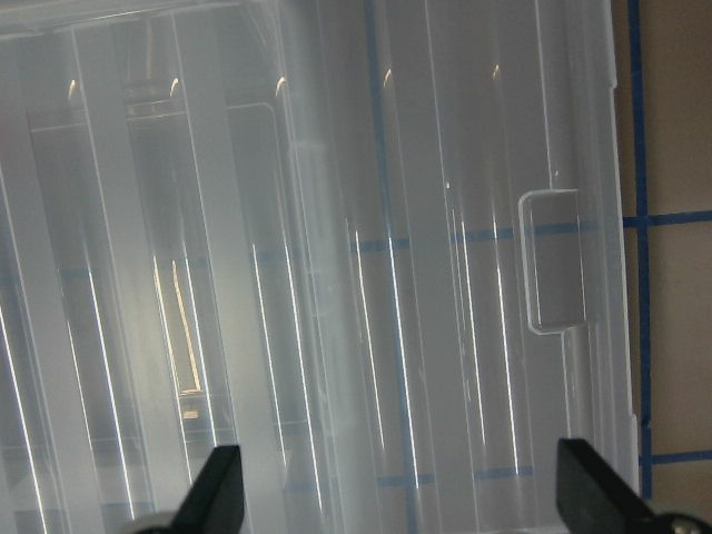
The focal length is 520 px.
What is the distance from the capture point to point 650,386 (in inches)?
19.92

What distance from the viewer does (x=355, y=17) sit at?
46.9 centimetres

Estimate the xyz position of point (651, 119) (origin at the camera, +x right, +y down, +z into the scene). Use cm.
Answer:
(27.0, -13.6, 47.5)

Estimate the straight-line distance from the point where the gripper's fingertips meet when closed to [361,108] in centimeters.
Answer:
37.9

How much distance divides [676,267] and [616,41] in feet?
0.714

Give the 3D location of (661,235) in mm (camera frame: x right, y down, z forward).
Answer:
(286, -30, 488)

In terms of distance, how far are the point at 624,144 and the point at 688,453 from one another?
12.34 inches

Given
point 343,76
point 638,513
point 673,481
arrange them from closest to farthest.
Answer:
point 638,513, point 343,76, point 673,481

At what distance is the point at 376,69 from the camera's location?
1.557 ft

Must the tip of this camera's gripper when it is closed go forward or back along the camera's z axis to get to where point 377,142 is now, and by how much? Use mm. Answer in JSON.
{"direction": "forward", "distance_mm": 323}

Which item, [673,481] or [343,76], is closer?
[343,76]

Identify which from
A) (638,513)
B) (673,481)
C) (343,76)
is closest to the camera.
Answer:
(638,513)

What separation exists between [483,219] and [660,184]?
16.7cm

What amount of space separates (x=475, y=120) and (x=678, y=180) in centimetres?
19.8

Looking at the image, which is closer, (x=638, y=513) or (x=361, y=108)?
(x=638, y=513)

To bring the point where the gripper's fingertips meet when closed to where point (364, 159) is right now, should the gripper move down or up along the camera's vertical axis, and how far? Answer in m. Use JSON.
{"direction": "up", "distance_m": 0.158}

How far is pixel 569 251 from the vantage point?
49.1cm

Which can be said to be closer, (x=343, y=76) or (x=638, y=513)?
(x=638, y=513)

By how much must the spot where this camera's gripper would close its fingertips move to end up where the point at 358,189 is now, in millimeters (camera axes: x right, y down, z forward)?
(-11, -131, 328)

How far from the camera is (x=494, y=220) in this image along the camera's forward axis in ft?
1.606

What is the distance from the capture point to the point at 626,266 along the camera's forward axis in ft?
1.615

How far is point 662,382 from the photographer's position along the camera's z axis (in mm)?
505

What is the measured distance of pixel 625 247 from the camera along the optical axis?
0.490 metres

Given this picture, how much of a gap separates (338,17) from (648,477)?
0.539 m

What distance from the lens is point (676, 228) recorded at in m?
0.487

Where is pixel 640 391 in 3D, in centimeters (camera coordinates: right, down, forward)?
(27.7, 12.2, 50.7)

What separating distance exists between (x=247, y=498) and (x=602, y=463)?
0.466 meters
